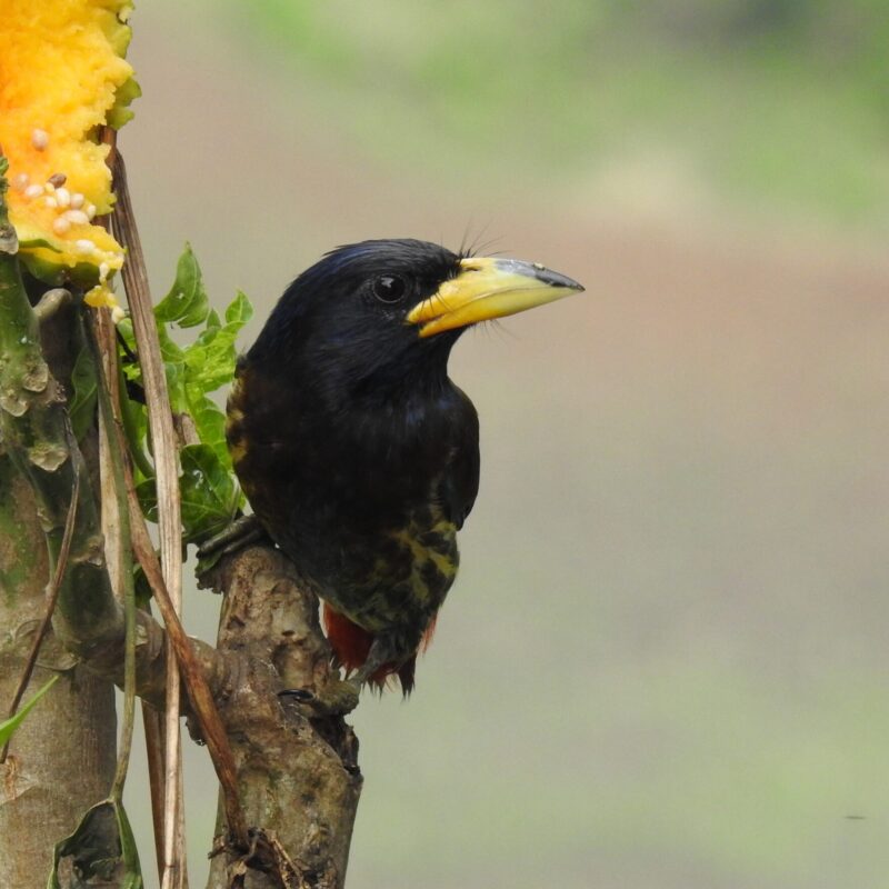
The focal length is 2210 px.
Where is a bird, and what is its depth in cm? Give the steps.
Position in the image: (372, 436)
Edges: (356, 699), (399, 239)
Size in the image = sqrt((399 - 356)**2 + (699 - 239)**2) = 462 px
True size ~ 10.5 cm
Depth = focal length * true size / size in the image = 2210 * 10.5 / 462 = 50.2 cm
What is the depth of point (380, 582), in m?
0.518
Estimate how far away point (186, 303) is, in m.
0.472
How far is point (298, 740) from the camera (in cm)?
42.1
